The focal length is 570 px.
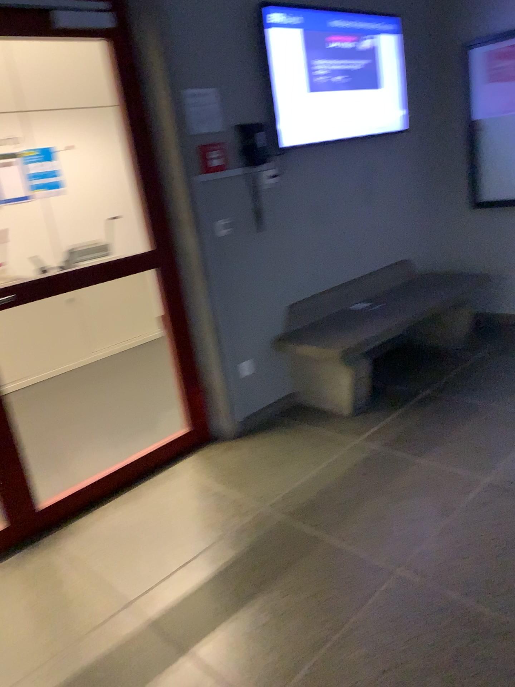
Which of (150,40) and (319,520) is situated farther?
(150,40)

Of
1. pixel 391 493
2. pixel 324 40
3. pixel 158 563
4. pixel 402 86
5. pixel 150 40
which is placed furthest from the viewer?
pixel 402 86

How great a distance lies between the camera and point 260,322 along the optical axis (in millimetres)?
3311

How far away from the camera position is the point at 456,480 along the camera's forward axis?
96.8 inches

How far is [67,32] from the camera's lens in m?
2.40

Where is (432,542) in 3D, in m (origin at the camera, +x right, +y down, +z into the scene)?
(0.65, 0.76, 2.11)

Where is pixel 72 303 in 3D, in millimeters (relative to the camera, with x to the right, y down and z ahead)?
(-1577, -280, 4883)

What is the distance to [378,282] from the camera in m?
3.94

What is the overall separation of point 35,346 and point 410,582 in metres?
3.59

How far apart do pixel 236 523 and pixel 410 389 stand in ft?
4.90

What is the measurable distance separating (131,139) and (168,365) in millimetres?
1142

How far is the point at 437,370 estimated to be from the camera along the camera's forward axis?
360cm

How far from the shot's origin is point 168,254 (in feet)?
9.55

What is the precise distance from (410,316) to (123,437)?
73.8 inches

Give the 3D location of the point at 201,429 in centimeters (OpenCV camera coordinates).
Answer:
(-30, 52, 315)

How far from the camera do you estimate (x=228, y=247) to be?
3.08m

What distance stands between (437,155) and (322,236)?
1288 mm

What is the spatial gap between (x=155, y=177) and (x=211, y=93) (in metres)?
0.51

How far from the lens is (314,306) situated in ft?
11.6

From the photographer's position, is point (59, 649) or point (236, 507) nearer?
point (59, 649)

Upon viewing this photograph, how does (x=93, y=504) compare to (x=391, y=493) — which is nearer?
(x=391, y=493)

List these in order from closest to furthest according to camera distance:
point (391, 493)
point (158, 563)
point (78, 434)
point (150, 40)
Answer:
point (158, 563), point (391, 493), point (150, 40), point (78, 434)

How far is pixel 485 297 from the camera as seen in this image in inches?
160
